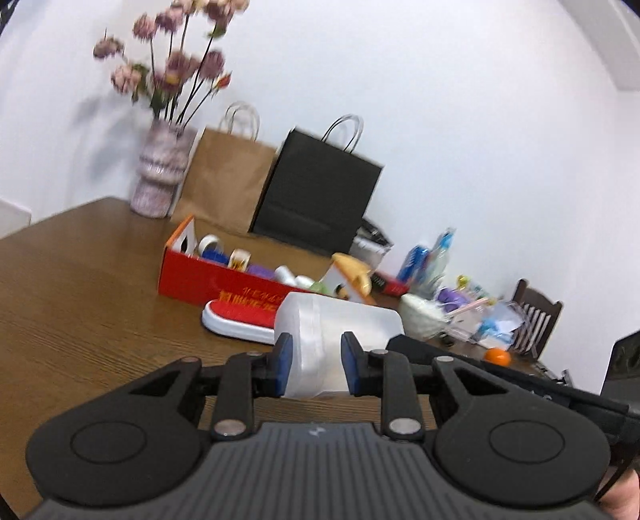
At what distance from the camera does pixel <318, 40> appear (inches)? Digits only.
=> 26.9
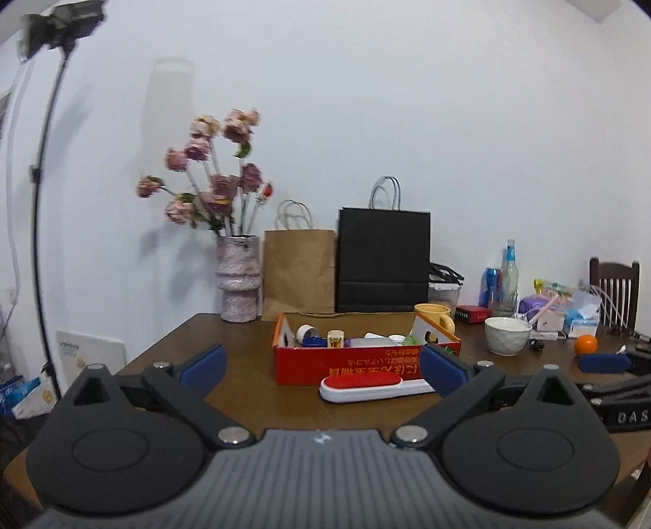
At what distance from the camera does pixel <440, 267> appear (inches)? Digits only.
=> 35.6
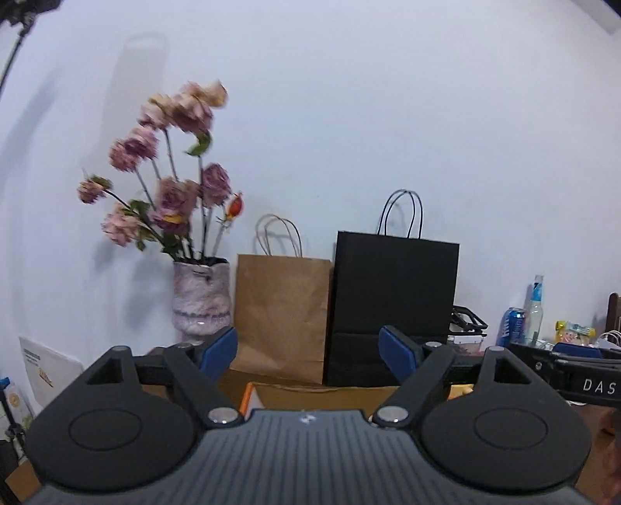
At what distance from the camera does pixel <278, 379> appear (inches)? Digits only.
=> 23.4
